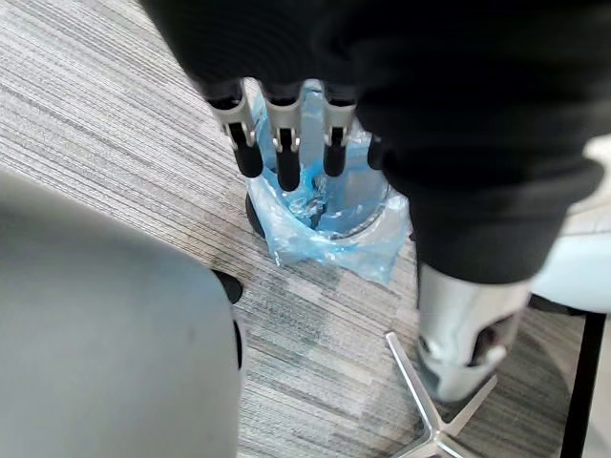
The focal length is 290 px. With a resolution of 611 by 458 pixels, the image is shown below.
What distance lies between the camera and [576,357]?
0.825 metres

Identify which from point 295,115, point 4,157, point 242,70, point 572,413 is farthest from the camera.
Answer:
point 572,413

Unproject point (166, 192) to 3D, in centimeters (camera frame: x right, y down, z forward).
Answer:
(-28.1, -8.4, 54.9)

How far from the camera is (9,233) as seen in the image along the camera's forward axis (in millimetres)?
65

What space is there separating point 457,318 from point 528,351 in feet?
3.063

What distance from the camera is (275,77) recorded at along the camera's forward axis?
0.212 feet

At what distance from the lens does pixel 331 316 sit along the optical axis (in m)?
0.618

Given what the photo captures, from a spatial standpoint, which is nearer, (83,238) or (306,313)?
(83,238)

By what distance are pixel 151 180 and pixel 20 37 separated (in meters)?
0.341

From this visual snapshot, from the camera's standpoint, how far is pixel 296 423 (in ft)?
1.853

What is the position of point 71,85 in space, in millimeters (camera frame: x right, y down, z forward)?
(-443, -275, 523)

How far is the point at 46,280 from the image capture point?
2.59 inches

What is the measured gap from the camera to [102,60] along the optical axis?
1.790ft

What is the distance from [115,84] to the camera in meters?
0.548

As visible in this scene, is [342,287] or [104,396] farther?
[342,287]

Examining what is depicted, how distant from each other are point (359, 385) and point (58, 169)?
2.300 ft

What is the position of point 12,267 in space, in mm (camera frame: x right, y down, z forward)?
(-66, 7, 62)

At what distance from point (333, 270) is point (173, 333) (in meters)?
0.556

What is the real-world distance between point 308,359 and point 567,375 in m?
0.756

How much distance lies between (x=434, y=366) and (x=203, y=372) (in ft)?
0.234

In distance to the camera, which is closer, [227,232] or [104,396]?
[104,396]

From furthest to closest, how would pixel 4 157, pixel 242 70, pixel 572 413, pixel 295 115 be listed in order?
pixel 572 413, pixel 4 157, pixel 295 115, pixel 242 70

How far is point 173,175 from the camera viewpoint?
1.827 ft
